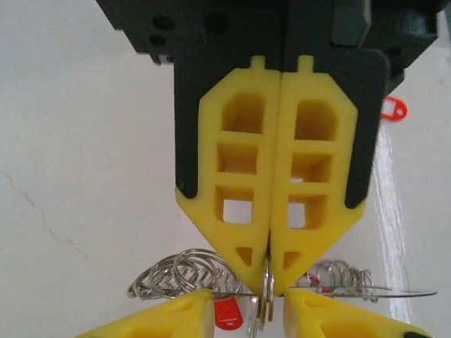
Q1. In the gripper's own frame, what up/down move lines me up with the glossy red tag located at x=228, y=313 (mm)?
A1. Down: 122 millimeters

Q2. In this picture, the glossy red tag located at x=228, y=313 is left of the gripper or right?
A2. Left

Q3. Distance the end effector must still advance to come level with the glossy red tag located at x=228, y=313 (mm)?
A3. Approx. 107 millimeters

